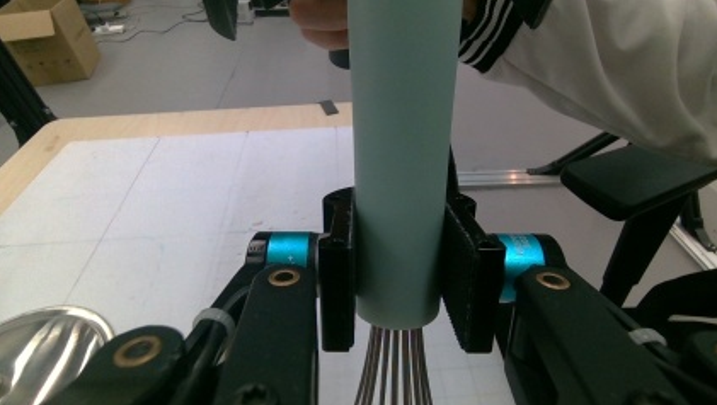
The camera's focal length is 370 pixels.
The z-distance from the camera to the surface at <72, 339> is thirty centimetres.
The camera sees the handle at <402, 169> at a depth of eight centimetres.
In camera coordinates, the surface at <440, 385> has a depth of twenty-eight centimetres.
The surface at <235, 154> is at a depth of forty-nine centimetres.
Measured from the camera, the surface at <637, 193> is thirty-nine centimetres away.
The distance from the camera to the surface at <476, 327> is eight centimetres.
